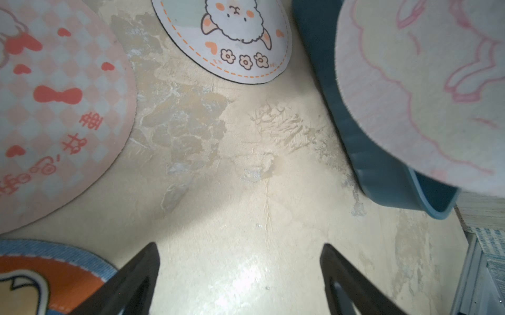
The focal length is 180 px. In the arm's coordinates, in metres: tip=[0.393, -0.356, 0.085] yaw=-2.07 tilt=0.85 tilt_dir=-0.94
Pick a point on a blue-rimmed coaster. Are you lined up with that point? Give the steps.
Blue-rimmed coaster: pixel (40, 273)
Spot straight below the gripper: (212, 236)
Gap right in the picture: about -0.102 m
Gap up in the picture: about -0.012 m
Picture right, in the arm's axes = (cos(yaw), sin(yaw)) = (cos(-2.07), sin(-2.07)) = (-0.479, -0.878)
Picture up, in the arm's axes = (-sin(yaw), cos(yaw)) = (0.878, -0.479)
Move = gap right * picture right + gap up * picture up = -0.102 * (-0.479, -0.878) + (-0.012) * (0.878, -0.479) = (0.038, 0.095) m
Target = tip + move = (0.393, -0.356) + (0.038, 0.095) = (0.431, -0.261) m
Length of the move = sqrt(0.038^2 + 0.095^2) = 0.102 m
Lined up (within 0.02 m)? 0.102 >= 0.02, so no
